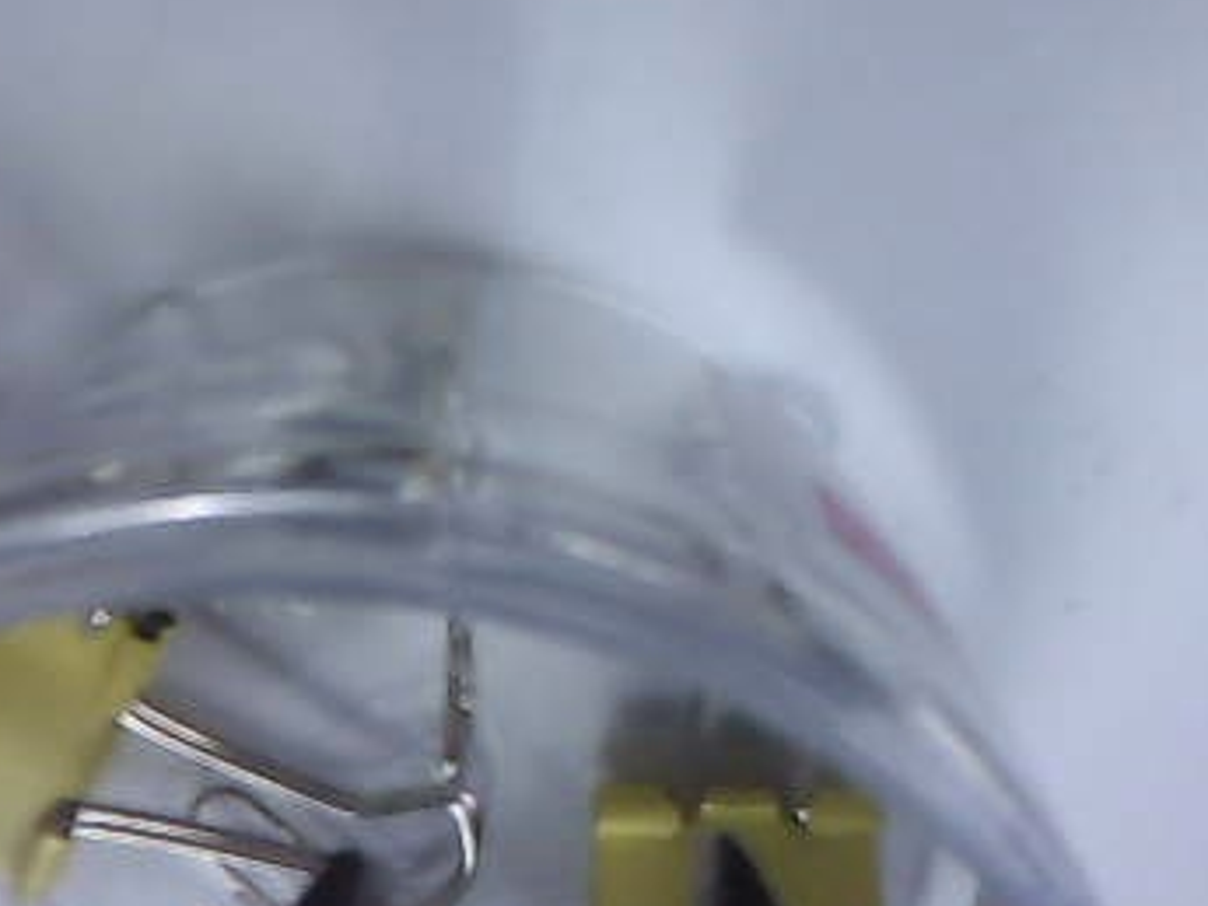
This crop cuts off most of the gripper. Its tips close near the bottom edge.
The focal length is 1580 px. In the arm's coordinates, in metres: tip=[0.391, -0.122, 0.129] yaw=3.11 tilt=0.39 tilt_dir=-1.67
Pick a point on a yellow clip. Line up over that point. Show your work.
Yellow clip: pixel (8, 739)
Where the gripper would land: (578, 652)
Error right in the image ~ -0.047 m
Error up in the image ~ -0.007 m
Image right, in the arm's axes = (cos(yaw), sin(yaw)) = (cos(3.11), sin(3.11)) = (-1.000, 0.032)
Image up, in the arm's axes = (-sin(yaw), cos(yaw)) = (-0.032, -1.000)
Move = error right * image right + error up * image up = -0.047 * (-1.000, 0.032) + (-0.007) * (-0.032, -1.000) = (0.047, 0.005) m
Goal = tip + move = (0.391, -0.122) + (0.047, 0.005) = (0.438, -0.117) m
Length of the move = sqrt(0.047**2 + 0.005**2) = 0.047 m
Already lined up (within 0.02 m)? 0.047 >= 0.02, so no
